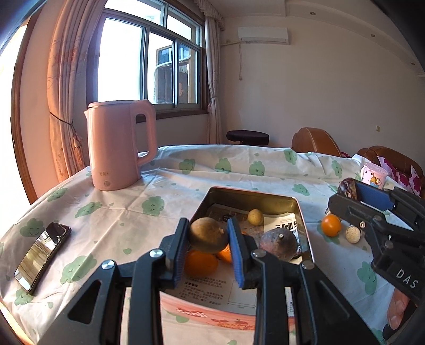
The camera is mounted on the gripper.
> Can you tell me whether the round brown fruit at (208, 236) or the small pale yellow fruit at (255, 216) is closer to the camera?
The round brown fruit.
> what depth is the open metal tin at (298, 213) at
0.21 m.
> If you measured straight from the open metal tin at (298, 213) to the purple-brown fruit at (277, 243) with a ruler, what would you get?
0.08 m.
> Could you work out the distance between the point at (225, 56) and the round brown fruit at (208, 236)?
2.85 m.
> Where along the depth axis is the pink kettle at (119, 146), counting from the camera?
0.33 m.
